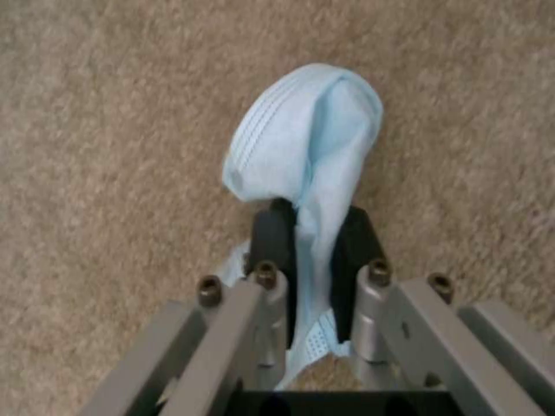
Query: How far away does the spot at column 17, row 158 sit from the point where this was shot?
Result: Roughly 0.145 metres
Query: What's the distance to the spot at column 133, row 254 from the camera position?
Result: Roughly 0.140 metres
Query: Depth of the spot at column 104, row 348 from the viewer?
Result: Roughly 0.147 metres
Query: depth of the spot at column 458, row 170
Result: Roughly 0.118 metres
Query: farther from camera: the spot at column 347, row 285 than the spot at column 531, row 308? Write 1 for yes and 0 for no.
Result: 0
